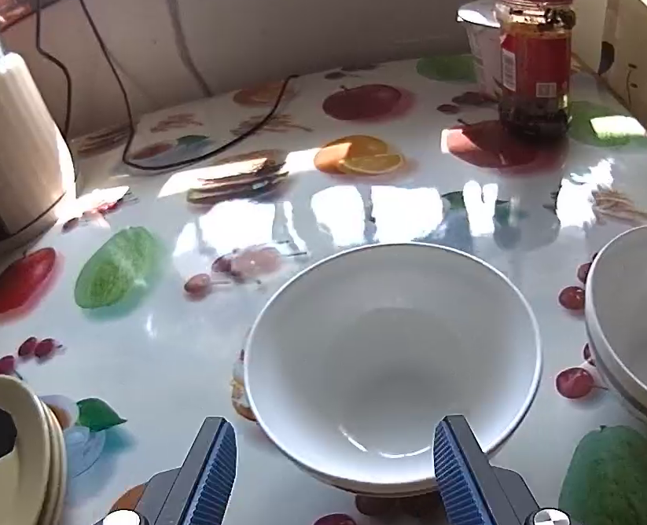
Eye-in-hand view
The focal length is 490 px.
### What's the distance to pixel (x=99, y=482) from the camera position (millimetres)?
229 mm

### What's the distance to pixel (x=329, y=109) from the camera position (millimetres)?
486 mm

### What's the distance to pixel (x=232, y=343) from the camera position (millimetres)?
283 mm

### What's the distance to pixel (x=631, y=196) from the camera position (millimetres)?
304 mm

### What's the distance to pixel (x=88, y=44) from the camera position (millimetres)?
563 mm

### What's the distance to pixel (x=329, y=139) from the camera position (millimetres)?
438 mm

